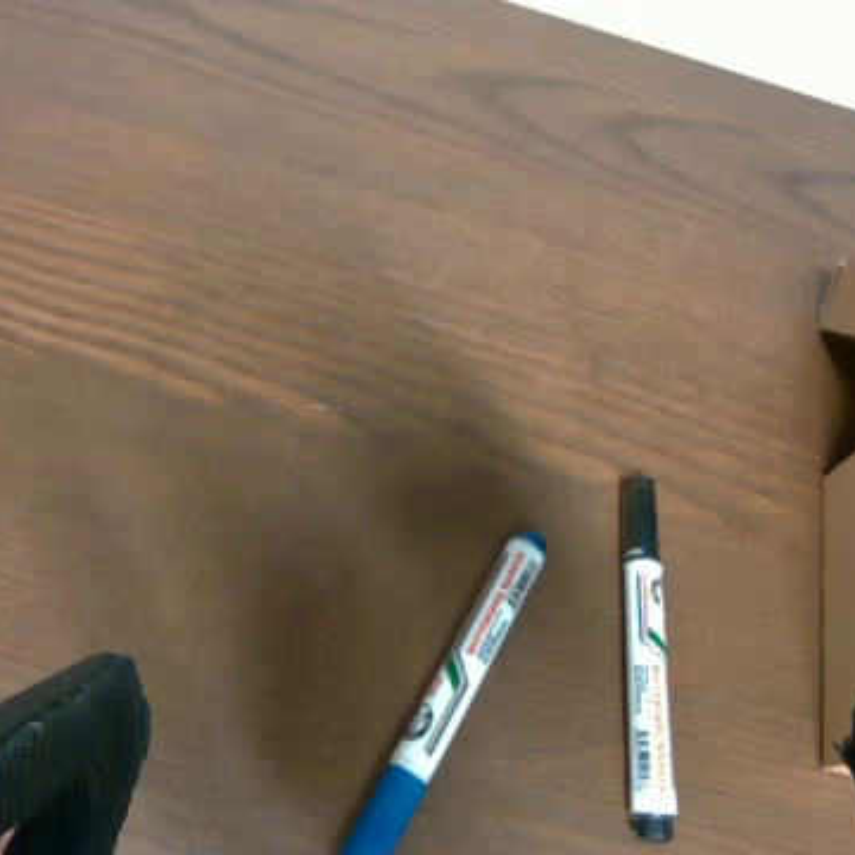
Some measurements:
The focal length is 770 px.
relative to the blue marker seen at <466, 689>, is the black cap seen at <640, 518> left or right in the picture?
Right.
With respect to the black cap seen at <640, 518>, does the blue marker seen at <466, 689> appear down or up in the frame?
Down.
